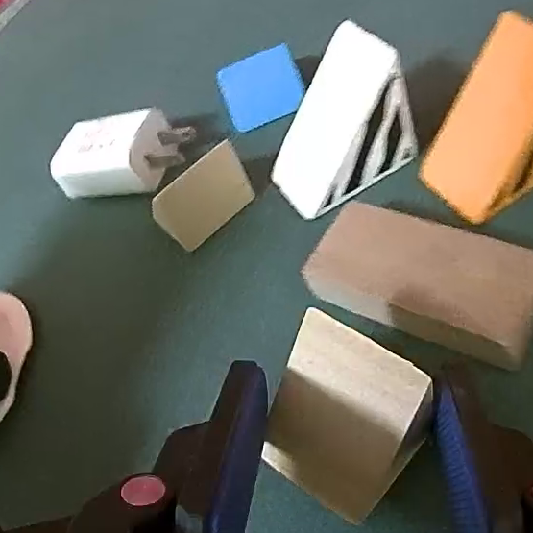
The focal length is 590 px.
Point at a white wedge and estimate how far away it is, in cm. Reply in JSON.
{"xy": [344, 132], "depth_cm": 17.3}
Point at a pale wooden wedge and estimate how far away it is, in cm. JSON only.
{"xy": [353, 420], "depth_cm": 11.0}
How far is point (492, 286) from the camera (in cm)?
13.6
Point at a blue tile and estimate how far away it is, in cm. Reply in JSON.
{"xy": [259, 85], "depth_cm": 22.1}
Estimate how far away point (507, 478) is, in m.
0.08
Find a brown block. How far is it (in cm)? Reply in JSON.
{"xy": [430, 285], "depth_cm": 14.1}
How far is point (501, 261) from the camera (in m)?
0.14
